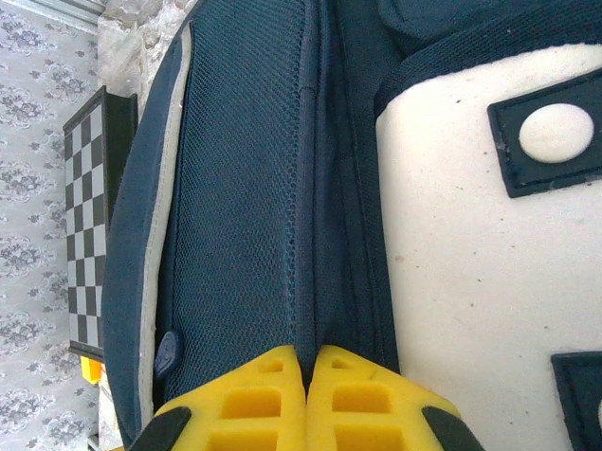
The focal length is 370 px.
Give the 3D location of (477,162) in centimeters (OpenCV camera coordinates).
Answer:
(4.6, -1.6, 9.6)

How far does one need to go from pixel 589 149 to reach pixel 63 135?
722 mm

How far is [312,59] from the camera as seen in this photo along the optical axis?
4.15 inches

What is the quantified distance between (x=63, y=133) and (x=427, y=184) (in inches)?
27.13

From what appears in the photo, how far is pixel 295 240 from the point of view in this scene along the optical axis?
0.310 feet

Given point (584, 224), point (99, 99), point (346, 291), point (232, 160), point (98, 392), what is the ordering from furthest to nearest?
point (98, 392) > point (99, 99) > point (232, 160) > point (346, 291) > point (584, 224)

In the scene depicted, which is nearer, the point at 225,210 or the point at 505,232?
the point at 505,232

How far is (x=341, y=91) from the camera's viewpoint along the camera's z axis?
0.11 m

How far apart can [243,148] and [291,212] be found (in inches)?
1.44

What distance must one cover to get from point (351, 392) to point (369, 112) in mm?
83

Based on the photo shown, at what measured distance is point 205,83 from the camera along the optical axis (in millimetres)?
138

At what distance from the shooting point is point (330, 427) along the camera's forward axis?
0.06 meters

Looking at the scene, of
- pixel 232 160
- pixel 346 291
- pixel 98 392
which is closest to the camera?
pixel 346 291

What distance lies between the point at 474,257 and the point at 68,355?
0.70m

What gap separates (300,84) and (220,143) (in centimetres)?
4.0

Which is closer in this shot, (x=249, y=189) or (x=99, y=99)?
(x=249, y=189)

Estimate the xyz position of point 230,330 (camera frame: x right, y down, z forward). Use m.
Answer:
(-0.023, 0.034, 0.120)

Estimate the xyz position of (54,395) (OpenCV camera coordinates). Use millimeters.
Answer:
(-397, 274, 592)

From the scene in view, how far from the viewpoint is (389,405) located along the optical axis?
2.61 inches

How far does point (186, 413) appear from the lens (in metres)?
0.06

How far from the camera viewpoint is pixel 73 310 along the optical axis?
1.822 feet

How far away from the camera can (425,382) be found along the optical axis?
0.10m

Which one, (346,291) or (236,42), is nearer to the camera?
(346,291)
